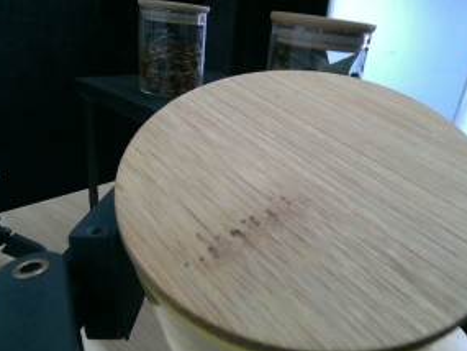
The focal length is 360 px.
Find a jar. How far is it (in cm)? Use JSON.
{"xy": [171, 20], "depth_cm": 32.4}
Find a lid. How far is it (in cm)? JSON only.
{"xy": [335, 25], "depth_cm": 20.2}
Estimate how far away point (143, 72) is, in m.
0.35
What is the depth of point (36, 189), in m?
1.27
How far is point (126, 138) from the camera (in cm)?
144.2
